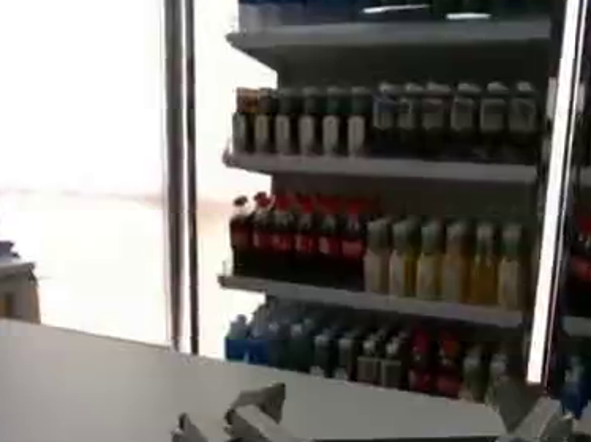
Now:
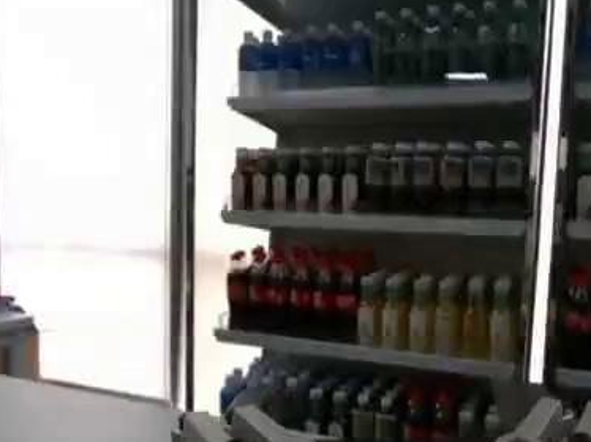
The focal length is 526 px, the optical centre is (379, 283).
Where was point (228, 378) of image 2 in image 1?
[232, 324]
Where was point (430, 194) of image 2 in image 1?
[439, 139]
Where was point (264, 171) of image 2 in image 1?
[266, 112]
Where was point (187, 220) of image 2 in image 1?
[188, 162]
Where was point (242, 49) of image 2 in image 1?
out of view
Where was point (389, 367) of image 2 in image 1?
[395, 314]
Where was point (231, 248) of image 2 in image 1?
[233, 193]
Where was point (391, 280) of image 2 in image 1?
[397, 227]
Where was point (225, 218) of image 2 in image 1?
[226, 161]
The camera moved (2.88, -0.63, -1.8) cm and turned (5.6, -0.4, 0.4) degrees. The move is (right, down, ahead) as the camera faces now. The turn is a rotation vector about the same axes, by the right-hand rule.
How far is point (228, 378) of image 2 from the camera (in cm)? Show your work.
In image 1: (232, 324)
Lens distortion: small
With the camera's turn undone = (232, 324) rotated by (-5.6, 0.4, -0.4) degrees = (235, 377)
Shift in x = 235 − 228 = 7 px, too small to triangulate
Depth by eye ≈ 162.5 cm
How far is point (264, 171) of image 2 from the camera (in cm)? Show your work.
In image 1: (266, 112)
Lens distortion: small
With the camera's turn undone = (266, 112) rotated by (-5.6, 0.4, -0.4) degrees = (272, 168)
Shift in x = 272 − 264 = 8 px, too small to triangulate
Depth by eye ≈ 155.4 cm
